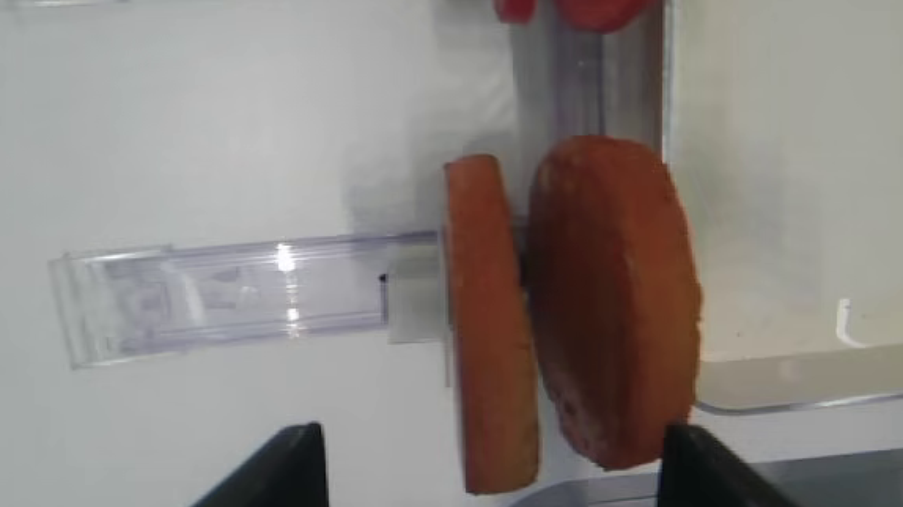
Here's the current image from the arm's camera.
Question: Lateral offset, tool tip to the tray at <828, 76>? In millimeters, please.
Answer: right 114

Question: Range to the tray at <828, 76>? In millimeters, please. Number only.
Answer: 260

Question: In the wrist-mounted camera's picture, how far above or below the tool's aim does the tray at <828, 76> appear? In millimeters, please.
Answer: up 38

